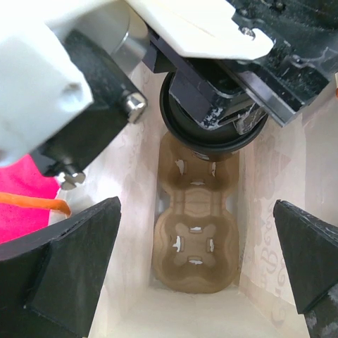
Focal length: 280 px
<question>How far off are the gripper fingertips from the brown cardboard cup carrier at (195,231)?
A. 225mm
B. 81mm
C. 135mm
D. 374mm</question>
<answer>A.</answer>
